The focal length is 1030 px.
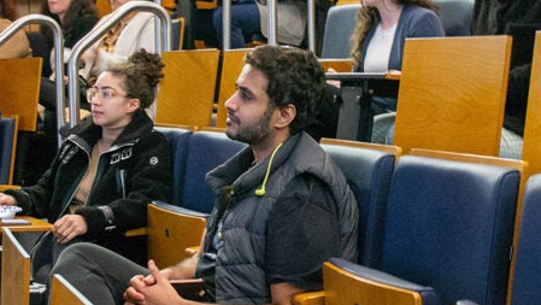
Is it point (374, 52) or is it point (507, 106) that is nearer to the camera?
point (507, 106)

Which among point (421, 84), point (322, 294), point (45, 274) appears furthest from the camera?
point (45, 274)

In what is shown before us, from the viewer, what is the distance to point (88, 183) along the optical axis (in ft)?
9.03

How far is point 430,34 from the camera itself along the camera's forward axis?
8.79ft

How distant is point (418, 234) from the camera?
1.69m

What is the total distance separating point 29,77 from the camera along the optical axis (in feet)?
12.3

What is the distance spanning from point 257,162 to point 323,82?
0.66ft

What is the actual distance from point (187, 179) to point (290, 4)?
1608 millimetres

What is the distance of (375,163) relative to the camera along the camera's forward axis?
1.84 meters

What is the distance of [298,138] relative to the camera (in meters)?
1.88

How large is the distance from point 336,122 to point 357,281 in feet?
3.32

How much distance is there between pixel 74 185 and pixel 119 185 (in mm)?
212

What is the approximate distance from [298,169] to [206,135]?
778 mm

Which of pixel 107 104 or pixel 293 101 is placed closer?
pixel 293 101

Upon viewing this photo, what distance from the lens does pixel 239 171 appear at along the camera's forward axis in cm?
205

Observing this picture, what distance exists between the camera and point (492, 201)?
1.53 meters

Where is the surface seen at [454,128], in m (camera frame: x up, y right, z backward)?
(0.05, 0.35, -1.96)

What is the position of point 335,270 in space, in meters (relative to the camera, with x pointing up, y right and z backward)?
(-0.19, 0.10, -1.68)

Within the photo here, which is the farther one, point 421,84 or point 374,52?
point 374,52

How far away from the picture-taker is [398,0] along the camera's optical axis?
275 cm

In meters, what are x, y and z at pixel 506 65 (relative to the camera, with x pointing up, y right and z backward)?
(0.15, 0.42, -1.84)

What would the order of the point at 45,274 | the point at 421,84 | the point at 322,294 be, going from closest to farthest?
the point at 322,294 < the point at 421,84 < the point at 45,274

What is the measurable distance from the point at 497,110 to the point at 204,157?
0.88m
